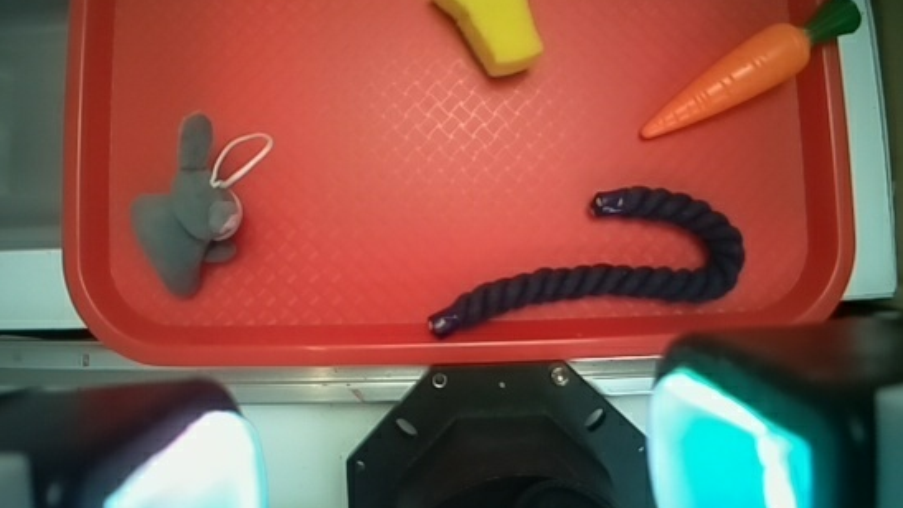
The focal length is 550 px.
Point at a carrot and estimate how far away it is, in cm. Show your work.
Position in the image: (735, 76)
Opposite edges: (641, 135), (856, 6)
Size in pixels = sqrt((856 - 641)^2 + (135 - 6)^2) = 251 px
Physical size ≈ 13.9 cm
Depth = focal length * physical size / size in pixels = 550 * 13.9 / 251 = 30.5 cm
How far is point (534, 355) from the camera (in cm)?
27.8
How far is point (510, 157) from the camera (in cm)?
30.0
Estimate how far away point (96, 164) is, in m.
0.29
